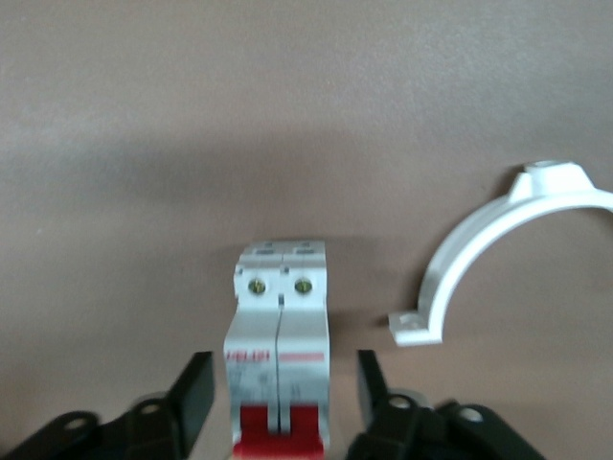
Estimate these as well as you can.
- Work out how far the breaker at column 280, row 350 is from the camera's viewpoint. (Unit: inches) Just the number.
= 4.9
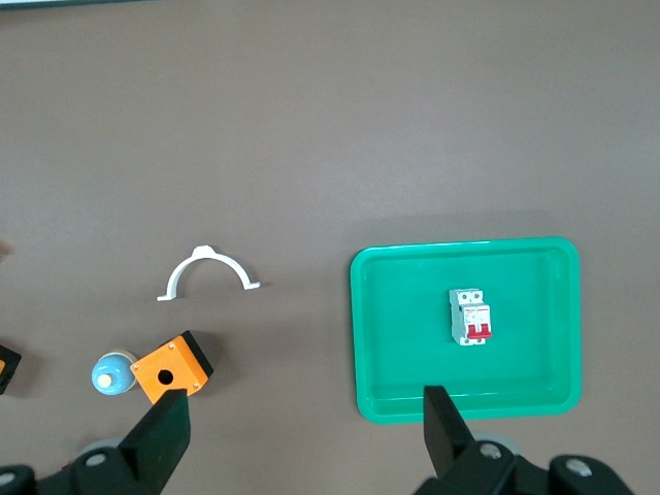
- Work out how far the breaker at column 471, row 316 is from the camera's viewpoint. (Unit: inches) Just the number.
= 21.2
